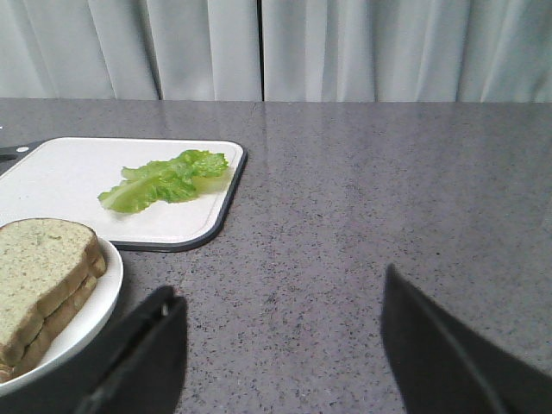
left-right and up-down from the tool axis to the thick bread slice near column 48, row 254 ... 8 in left, then 4 in down.
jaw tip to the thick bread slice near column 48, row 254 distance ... 12 in.
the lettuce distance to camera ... 20 in.
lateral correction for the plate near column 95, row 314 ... 6 in left.
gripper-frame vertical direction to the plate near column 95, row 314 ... Down.
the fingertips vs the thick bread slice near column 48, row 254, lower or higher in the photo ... Lower.
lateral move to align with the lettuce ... 5 in left.
